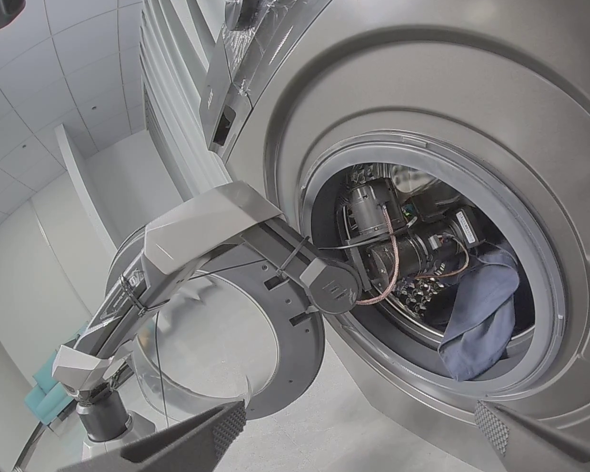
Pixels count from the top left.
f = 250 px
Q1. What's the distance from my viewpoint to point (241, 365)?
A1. ~44.5 cm

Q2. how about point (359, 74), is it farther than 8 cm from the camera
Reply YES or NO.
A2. YES

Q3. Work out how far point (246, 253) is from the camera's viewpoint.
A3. ~38.2 cm

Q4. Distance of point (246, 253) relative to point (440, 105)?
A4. ~31.8 cm

